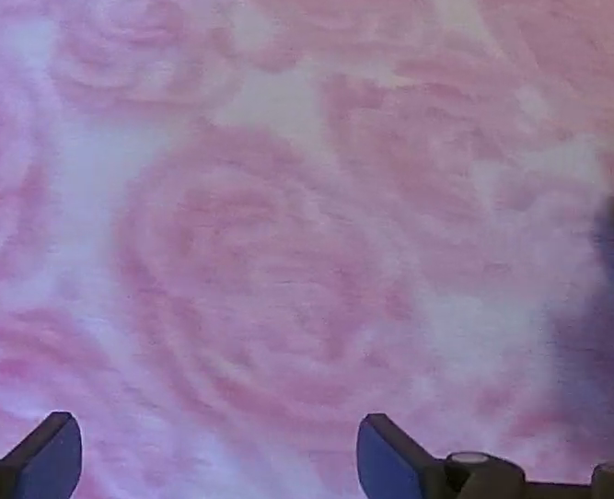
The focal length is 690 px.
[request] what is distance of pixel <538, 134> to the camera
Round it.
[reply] around 34 cm
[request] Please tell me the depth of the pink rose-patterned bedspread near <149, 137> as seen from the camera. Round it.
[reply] around 27 cm
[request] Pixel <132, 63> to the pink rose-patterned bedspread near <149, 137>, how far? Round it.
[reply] around 4 cm
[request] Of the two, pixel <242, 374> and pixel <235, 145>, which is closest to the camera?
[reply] pixel <242, 374>
